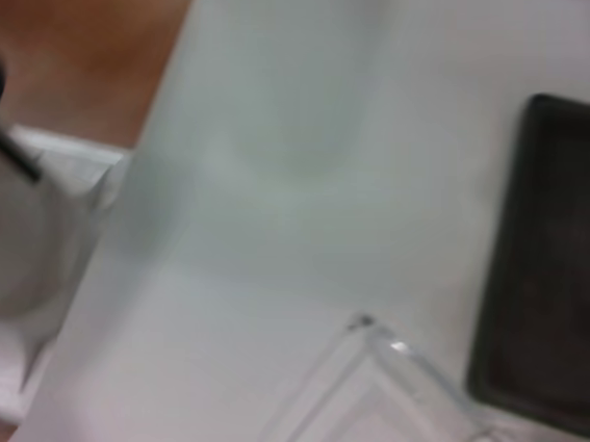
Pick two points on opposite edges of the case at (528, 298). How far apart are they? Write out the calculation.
Real span ≈ 15.3 cm
Endpoints: (528, 103), (528, 417)
Apparent span = 417 − 103 = 314 px
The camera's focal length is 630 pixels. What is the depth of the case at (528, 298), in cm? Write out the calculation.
Depth = focal length × real span ÷ apparent span = 630 × 15.3 ÷ 314 = 30.7 cm
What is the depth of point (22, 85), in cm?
129.6
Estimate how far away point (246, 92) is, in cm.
33.8
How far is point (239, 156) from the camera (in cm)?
32.6
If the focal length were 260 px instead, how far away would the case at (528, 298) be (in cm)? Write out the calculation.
Depth = focal length × real span ÷ apparent span = 260 × 15.3 ÷ 314 = 12.7 cm
